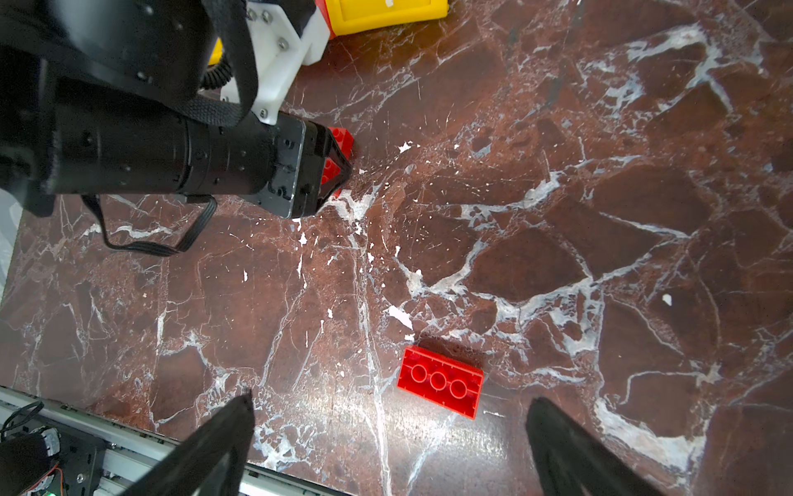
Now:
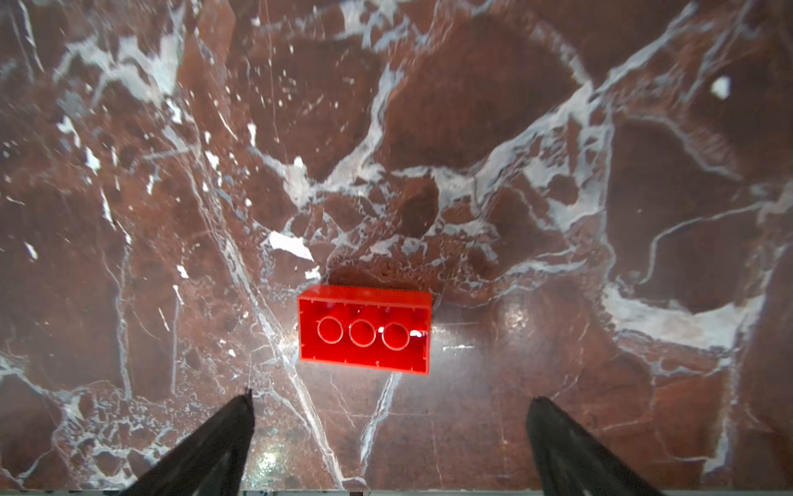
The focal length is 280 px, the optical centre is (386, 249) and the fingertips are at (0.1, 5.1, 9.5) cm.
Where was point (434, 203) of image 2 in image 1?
[493, 317]
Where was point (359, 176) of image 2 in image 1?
[451, 289]
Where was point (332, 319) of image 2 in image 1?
[422, 367]
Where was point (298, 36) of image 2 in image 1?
[435, 212]
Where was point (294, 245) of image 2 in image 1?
[403, 317]
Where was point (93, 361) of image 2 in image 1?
[250, 353]
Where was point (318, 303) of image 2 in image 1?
[416, 354]
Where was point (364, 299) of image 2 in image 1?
[444, 360]
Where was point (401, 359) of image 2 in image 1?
[458, 405]
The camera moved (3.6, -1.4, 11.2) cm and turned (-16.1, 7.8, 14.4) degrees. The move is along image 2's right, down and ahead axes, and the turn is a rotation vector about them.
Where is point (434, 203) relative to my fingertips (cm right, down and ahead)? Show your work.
Same point in image 1: (493, 317)
Lens distortion: small
Corrected for the turn = (493, 317) rotated by (16.1, -7.8, -14.4) degrees = (453, 214)
Disparity in x = 453 - 434 = 19 px
Pixels from centre = 453 - 386 = 67 px
Depth = (focal length · move right - pixels from centre · move ahead) / disparity = (280 · 3.6 - 67 · 11.2) / 19 = (1008 - 750.4) / 19 = 257.6 / 19 = 13.6 cm
Right of the camera ≈ 2.3 cm
Down from the camera ≈ -2.1 cm
From the fingertips = (right, down, depth) - fingertips = (2.3, -2.1, 13.6) - (0.1, 5.1, 9.5) = (2.2, -7.2, 4.1) cm
Between the fingers? no
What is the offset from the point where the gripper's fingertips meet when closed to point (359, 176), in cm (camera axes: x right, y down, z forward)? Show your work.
Same point in image 1: (451, 289)
Lens distortion: small
Corrected for the turn = (451, 289) rotated by (16.1, -7.8, -14.4) degrees = (410, 198)
Disparity in x = 410 - 359 = 51 px
Pixels from centre = 410 - 386 = 24 px
Depth = (focal length · move right - pixels from centre · move ahead) / disparity = (280 · 3.6 - 24 · 11.2) / 51 = (1008 - 268.8) / 51 = 739.2 / 51 = 14.5 cm
Right of the camera ≈ -1.4 cm
Down from the camera ≈ -3.5 cm
From the fingertips = (right, down, depth) - fingertips = (-1.4, -3.5, 14.5) - (0.1, 5.1, 9.5) = (-1.5, -8.6, 5.0) cm
Between the fingers? no
